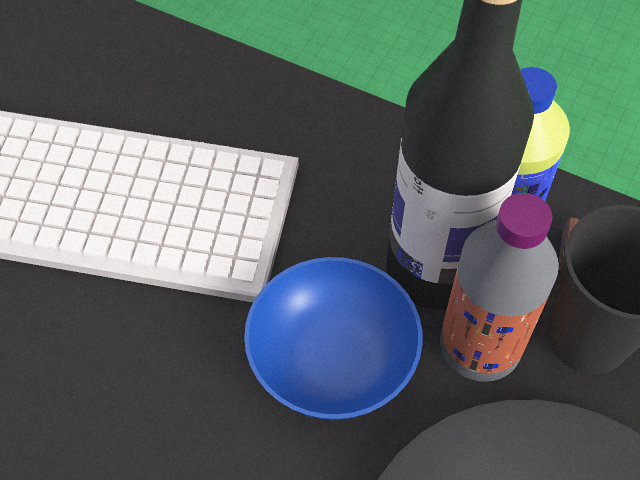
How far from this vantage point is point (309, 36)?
5.813 feet

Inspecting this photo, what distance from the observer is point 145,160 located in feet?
2.427

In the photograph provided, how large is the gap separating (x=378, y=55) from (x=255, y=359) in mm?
1199

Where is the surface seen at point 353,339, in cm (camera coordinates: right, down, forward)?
(2.4, 7.2, 67.2)

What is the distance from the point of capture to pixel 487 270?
554 millimetres

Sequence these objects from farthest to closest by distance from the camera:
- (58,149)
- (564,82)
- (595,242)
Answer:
(564,82)
(58,149)
(595,242)

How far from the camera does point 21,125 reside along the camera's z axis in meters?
0.758

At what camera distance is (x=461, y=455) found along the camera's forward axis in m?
0.619

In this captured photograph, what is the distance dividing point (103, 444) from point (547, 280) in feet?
1.039

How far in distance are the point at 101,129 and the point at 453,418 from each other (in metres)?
0.367

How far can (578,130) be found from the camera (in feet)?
5.427

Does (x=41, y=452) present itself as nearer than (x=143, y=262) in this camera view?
Yes

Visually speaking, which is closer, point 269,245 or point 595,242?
point 595,242

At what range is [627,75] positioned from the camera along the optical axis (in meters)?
1.722

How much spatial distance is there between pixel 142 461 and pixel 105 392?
0.059 metres

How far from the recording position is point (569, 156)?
1.624 meters

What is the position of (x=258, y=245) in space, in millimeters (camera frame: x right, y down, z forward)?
(-46, 4, 699)
